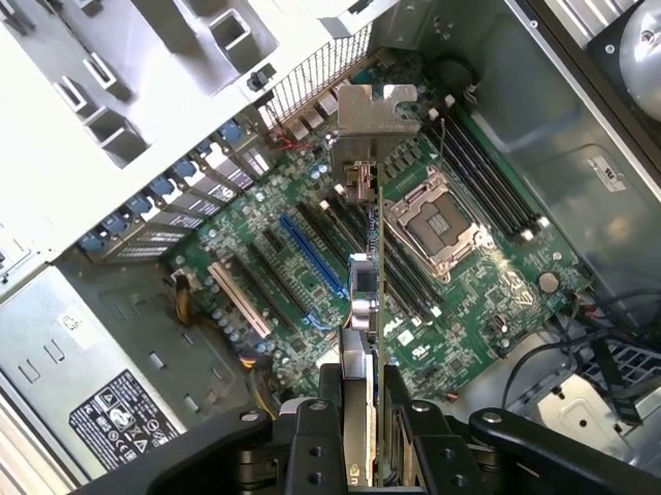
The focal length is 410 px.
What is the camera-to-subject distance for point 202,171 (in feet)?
0.945

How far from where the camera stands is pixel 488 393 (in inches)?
16.28

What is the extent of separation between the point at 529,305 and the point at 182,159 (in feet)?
1.129

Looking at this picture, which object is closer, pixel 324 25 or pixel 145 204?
pixel 324 25

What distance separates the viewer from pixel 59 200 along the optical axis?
41.4 centimetres

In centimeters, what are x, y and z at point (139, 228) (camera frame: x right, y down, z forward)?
(-13.6, -1.7, 28.8)

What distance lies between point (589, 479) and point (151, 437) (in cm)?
24.8

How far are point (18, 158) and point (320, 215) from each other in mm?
315

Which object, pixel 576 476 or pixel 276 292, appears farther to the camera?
pixel 276 292

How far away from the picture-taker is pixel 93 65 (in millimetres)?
385

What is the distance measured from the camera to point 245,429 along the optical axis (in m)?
0.102

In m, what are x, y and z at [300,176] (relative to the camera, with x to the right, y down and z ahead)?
(-0.030, -0.073, 0.396)

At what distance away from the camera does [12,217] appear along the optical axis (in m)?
0.413

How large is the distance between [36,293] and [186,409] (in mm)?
119

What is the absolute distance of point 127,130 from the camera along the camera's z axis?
1.244 feet

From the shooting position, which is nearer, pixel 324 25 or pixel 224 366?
pixel 324 25

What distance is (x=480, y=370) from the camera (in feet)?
1.327
